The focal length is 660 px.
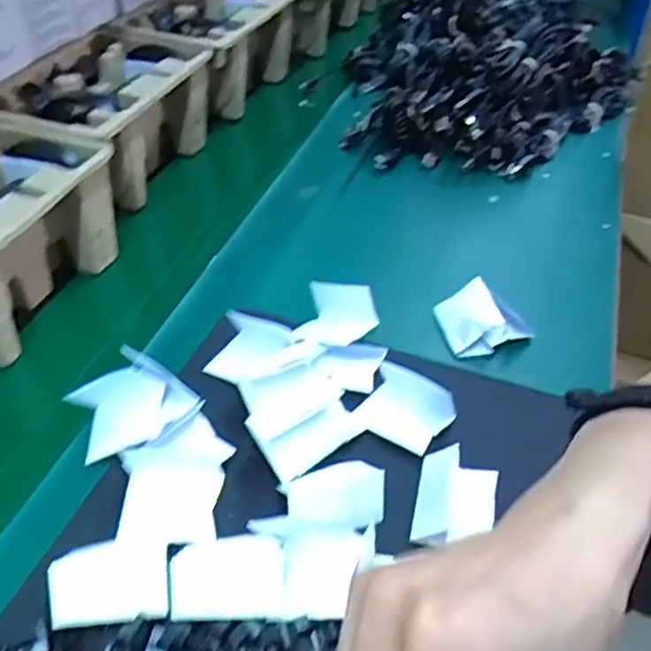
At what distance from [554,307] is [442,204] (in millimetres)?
155

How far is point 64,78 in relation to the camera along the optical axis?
65.1 cm

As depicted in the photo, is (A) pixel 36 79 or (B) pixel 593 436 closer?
(B) pixel 593 436

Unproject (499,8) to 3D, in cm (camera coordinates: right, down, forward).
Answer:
(22.1, -40.4, 85.6)

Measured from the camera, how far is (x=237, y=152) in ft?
2.664

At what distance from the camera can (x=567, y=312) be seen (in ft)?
2.219

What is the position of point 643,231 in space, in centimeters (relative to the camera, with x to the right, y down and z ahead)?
(37.1, -11.0, 78.3)

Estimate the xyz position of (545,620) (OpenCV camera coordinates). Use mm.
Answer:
(62, 83, 185)

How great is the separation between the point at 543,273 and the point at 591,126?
23.5 cm

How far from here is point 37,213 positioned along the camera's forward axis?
47.5cm

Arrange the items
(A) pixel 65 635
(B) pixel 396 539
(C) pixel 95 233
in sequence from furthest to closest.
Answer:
1. (C) pixel 95 233
2. (B) pixel 396 539
3. (A) pixel 65 635

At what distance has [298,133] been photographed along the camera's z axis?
2.921ft

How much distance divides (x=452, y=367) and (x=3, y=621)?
1.119 ft

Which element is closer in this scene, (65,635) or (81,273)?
(65,635)

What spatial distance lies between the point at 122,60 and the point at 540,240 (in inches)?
18.72

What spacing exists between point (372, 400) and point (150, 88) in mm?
371

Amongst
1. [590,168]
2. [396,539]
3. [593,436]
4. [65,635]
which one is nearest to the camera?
[593,436]

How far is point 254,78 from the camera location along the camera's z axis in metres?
0.838

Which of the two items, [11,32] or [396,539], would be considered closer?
[396,539]

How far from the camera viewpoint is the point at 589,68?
84.3 centimetres

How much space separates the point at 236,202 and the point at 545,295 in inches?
14.82

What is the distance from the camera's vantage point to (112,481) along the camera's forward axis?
16.47 inches

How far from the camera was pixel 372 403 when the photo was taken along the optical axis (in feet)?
1.512
